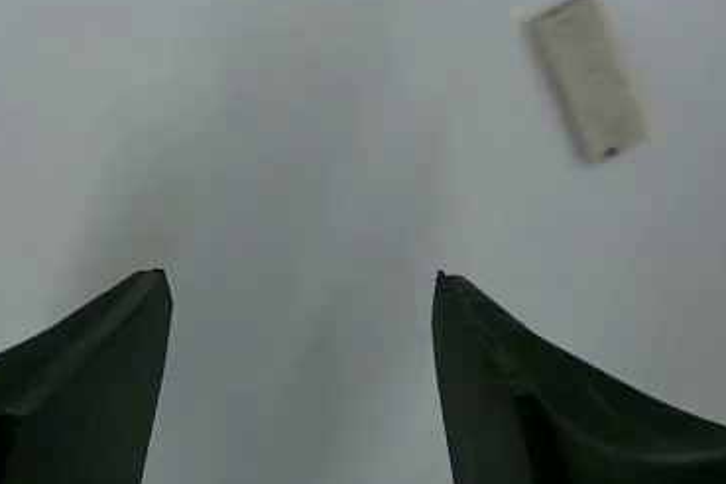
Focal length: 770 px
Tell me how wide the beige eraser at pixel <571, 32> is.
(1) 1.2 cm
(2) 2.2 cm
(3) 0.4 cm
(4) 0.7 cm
2
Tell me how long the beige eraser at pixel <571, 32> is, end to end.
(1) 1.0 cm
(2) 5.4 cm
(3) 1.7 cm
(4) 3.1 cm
2
